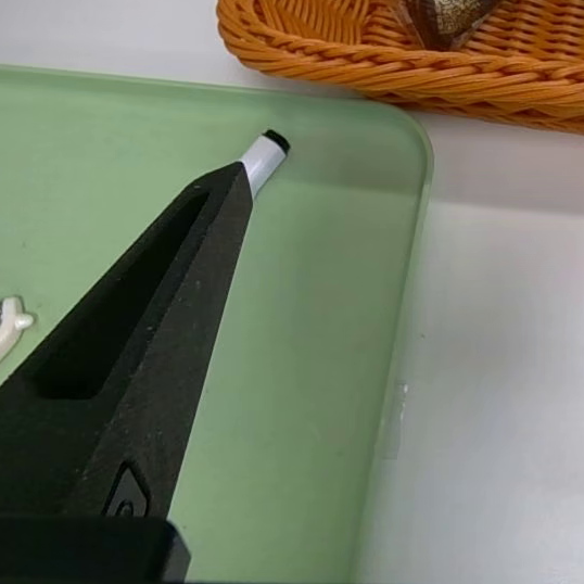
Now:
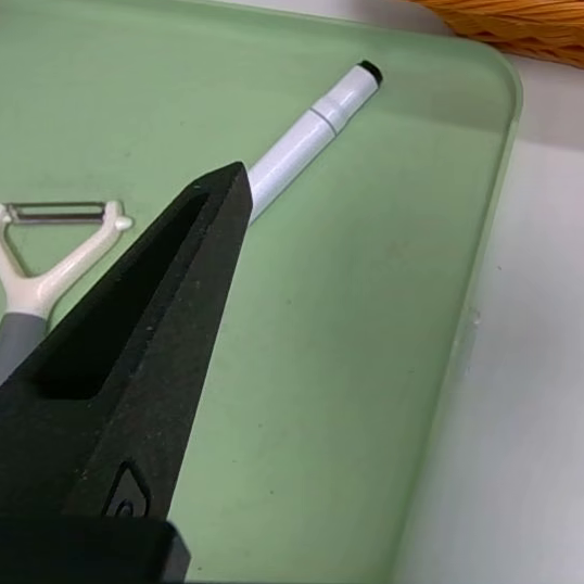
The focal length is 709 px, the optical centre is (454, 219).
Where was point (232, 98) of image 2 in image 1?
[133, 176]
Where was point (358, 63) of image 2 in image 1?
[263, 133]
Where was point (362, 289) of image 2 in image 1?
[283, 371]
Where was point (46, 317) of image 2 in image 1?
out of view
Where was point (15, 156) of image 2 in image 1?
out of view
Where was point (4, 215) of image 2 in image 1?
out of view
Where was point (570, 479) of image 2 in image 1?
[508, 551]
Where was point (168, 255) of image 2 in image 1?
on the gripper
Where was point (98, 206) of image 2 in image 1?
out of view
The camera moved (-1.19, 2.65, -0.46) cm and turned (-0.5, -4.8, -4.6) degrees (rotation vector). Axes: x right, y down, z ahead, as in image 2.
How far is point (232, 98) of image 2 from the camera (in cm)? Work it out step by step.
Same point in image 1: (133, 176)
Lens distortion: small
Without the rotation = (133, 176) rotated by (0.5, 4.8, 4.6) degrees = (206, 149)
Parallax in y = 149 − 98 = 51 px
Pixels from centre = 149 − 219 = -70 px
Depth = (focal length × move down − pixels from centre × move ahead) ÷ parallax = (709 × 2.65 − (-70) × (-0.46)) ÷ 51 = (1878.85 − 32.2) ÷ 51 = 1846.65 ÷ 51 = 36.2 cm
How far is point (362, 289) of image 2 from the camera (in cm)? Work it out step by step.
Same point in image 1: (283, 371)
Lens distortion: small
Without the rotation = (283, 371) rotated by (0.5, 4.8, 4.6) degrees = (334, 350)
Parallax in y = 350 − 289 = 61 px
Pixels from centre = 350 − 219 = 131 px
Depth = (focal length × move down − pixels from centre × move ahead) ÷ parallax = (709 × 2.65 − 131 × (-0.46)) ÷ 61 = (1878.85 − (-60.26)) ÷ 61 = 1939.11 ÷ 61 = 31.8 cm
